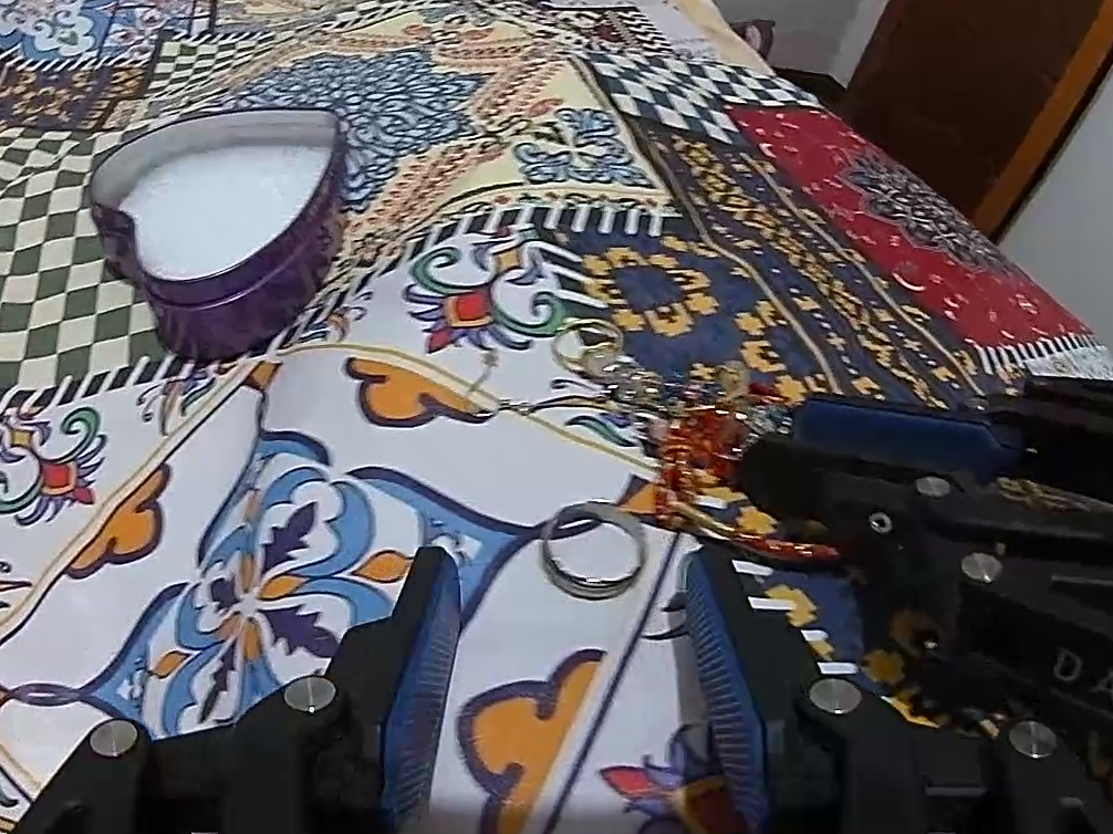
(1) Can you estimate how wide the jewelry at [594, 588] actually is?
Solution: 22 millimeters
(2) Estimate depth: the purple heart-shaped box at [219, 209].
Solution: 202 millimeters
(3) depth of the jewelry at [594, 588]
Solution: 130 millimeters
